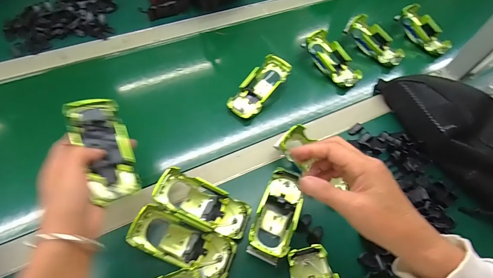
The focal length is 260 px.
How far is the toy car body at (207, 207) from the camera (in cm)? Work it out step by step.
Opposite edges: (157, 180), (247, 223)
Actual span ≈ 14.0 cm
Span in the image = √((247 - 157)² + (223 - 180)²) = 100 px
Distance = focal length × actual span / span in the image = 260 × 14.0 / 100 = 36.4 cm
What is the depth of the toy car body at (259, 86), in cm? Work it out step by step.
Opposite edges: (282, 58), (236, 114)
Actual span ≈ 13.8 cm
Span in the image = √((282 - 236)² + (114 - 58)²) = 72 px
Distance = focal length × actual span / span in the image = 260 × 13.8 / 72 = 49.8 cm
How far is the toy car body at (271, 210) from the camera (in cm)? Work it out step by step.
Opposite edges: (292, 172), (262, 260)
Actual span ≈ 13.2 cm
Span in the image = √((292 - 262)² + (260 - 172)²) = 93 px
Distance = focal length × actual span / span in the image = 260 × 13.2 / 93 = 36.9 cm
